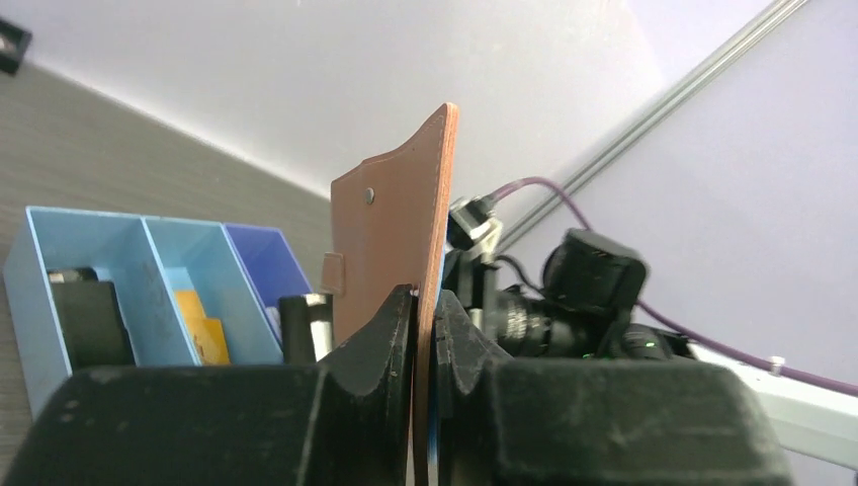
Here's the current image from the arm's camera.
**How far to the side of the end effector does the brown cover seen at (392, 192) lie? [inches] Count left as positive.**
0.4

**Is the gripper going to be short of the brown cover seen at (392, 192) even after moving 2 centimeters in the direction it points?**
yes

